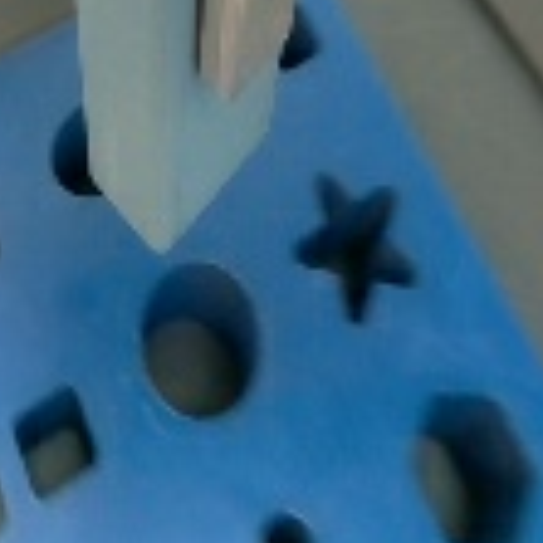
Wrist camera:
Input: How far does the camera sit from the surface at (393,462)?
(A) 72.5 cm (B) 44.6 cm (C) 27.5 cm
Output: (C) 27.5 cm
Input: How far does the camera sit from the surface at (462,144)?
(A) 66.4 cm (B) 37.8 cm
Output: (B) 37.8 cm
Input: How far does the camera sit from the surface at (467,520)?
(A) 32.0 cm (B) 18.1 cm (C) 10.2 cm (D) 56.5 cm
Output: (A) 32.0 cm
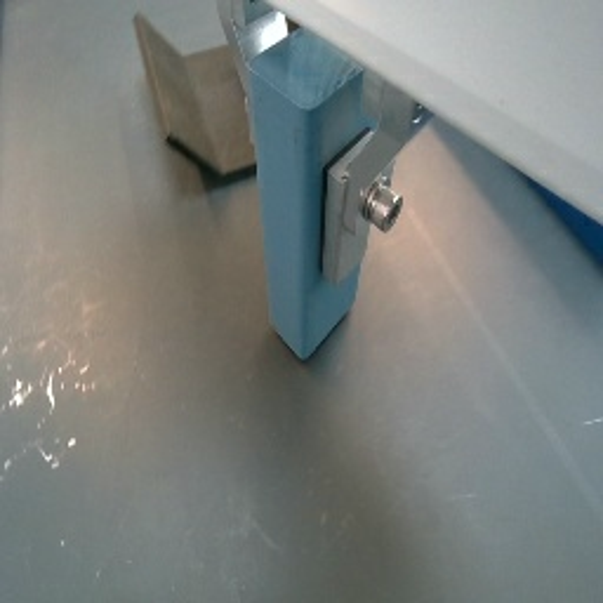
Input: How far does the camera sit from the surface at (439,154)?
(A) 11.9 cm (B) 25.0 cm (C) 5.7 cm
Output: (B) 25.0 cm
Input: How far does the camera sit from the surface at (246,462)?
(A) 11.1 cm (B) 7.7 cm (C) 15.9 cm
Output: (C) 15.9 cm
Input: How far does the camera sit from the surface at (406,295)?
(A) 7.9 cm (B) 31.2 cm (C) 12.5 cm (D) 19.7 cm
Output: (D) 19.7 cm
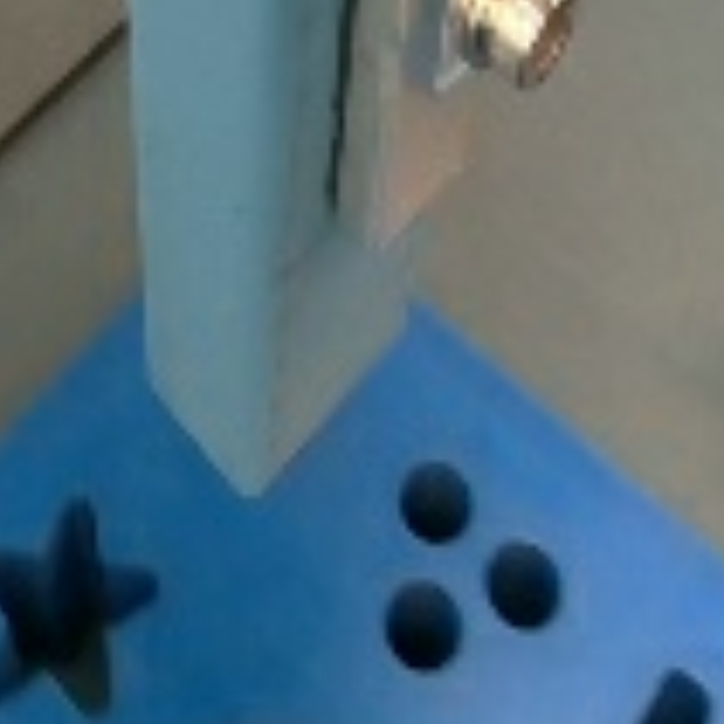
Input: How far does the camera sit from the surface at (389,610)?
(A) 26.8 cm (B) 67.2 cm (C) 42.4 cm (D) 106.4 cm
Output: (A) 26.8 cm
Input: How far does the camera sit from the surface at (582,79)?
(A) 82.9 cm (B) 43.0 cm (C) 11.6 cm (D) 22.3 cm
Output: (B) 43.0 cm
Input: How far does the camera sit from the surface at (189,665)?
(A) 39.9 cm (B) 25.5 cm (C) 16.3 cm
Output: (B) 25.5 cm
